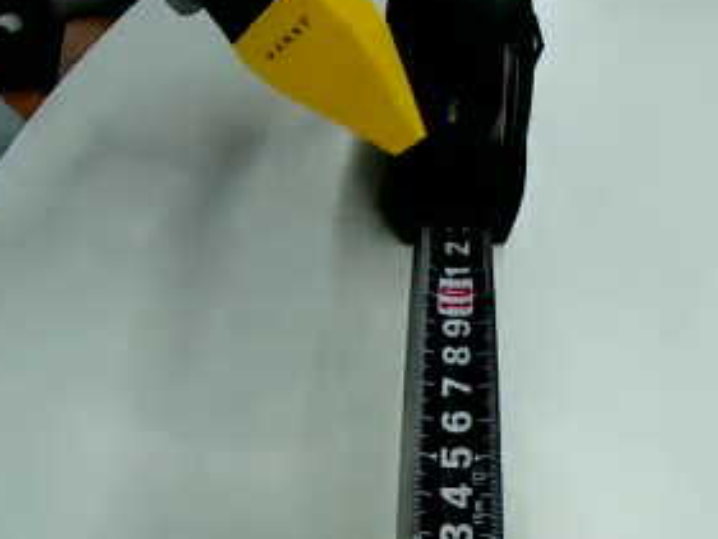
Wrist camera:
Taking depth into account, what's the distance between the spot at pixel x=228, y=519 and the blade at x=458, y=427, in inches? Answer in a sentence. It comes to 2.8 inches.
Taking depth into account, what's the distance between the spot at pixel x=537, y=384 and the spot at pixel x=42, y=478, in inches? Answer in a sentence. It comes to 6.6 inches.
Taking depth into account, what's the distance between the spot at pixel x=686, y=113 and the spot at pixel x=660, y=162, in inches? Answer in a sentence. It comes to 1.9 inches.
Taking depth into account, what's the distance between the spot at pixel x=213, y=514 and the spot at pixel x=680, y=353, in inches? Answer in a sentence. It comes to 5.9 inches.
